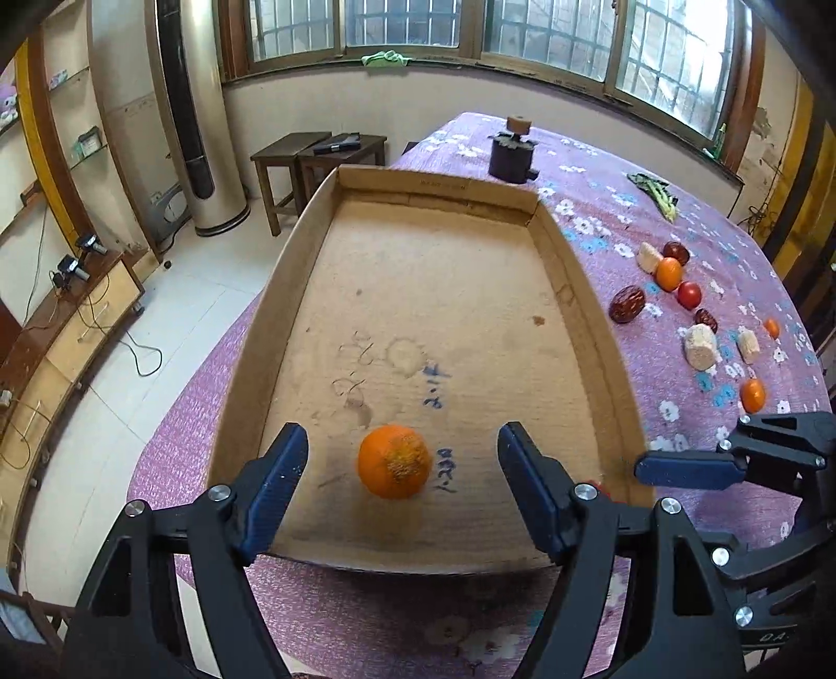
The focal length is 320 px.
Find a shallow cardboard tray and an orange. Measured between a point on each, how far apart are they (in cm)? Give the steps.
Shallow cardboard tray: pixel (584, 282), depth ≈ 20.7 cm
Orange: pixel (395, 460), depth ≈ 12.5 cm
Difference across the image ≈ 16.6 cm
Depth difference = 20.7 - 12.5 = 8.2 cm
Total distance = √(difference across the image² + depth difference²) = √(16.6² + 8.2²) = 18.5 cm
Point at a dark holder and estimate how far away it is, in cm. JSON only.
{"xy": [511, 156], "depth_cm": 35.1}
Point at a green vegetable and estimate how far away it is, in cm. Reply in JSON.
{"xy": [659, 196], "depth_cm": 39.6}
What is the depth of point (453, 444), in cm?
15.8
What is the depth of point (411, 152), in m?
0.412
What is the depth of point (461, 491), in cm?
14.4
